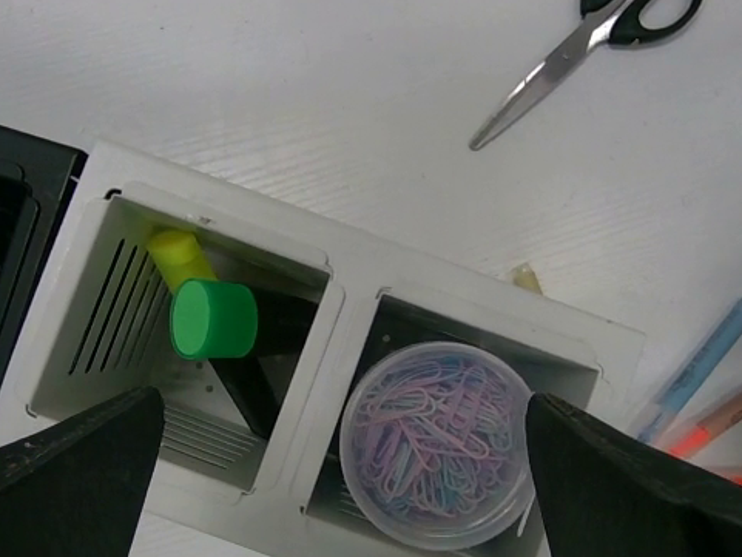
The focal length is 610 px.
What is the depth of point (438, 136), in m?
0.323
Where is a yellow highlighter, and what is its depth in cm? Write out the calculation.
Position in the image: (175, 250)
Opposite edges: (159, 269), (199, 248)
Size in the image = √((199 − 159)² + (269 − 248)²) = 45 px
Actual size ≈ 1.7 cm
Depth = focal length × actual size ÷ size in the image = 610 × 1.7 ÷ 45 = 23.0 cm
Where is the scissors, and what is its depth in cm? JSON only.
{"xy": [613, 8], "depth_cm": 32.3}
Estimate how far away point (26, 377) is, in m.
0.185
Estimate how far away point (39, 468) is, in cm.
9.4
